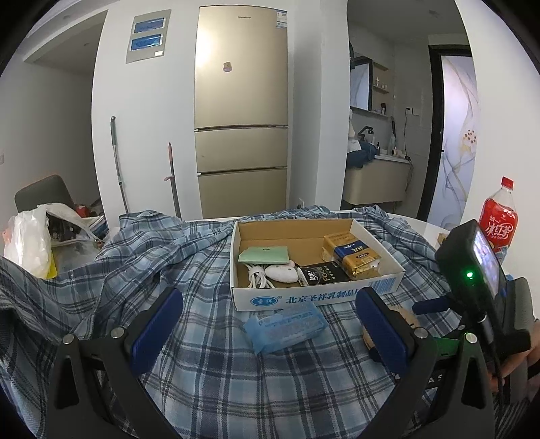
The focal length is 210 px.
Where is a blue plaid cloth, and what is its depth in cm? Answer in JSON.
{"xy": [321, 387], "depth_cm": 14.4}
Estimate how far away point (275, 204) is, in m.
1.287
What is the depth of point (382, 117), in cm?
174.2
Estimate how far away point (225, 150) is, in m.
1.058
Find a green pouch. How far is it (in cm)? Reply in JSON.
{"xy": [253, 255], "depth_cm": 29.8}
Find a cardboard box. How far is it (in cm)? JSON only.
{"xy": [300, 235], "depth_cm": 40.6}
